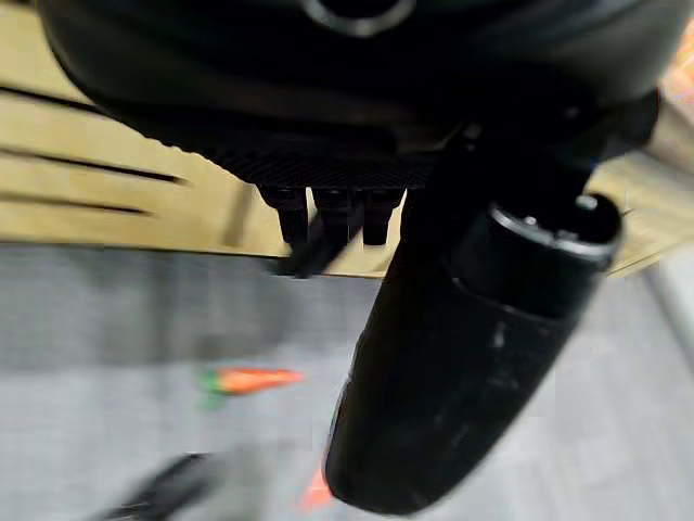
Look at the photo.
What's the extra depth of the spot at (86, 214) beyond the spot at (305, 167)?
Around 14.8 inches.
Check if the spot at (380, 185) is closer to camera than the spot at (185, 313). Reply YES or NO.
YES.
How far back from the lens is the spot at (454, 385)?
Around 2.6 inches.
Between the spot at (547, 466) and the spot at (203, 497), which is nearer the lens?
The spot at (203, 497).
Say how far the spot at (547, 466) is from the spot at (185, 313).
Around 38.9 inches.
